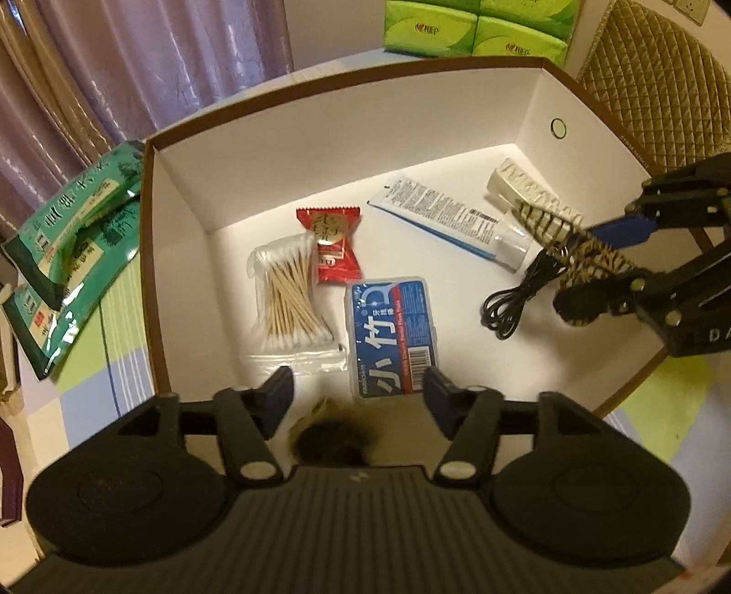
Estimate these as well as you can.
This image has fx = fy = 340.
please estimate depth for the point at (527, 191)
24.7 centimeters
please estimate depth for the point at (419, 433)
21.2 centimeters
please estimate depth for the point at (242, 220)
28.8 centimeters
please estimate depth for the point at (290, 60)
111.8 centimeters
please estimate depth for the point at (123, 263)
26.7 centimeters
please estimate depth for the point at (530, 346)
23.6 centimeters
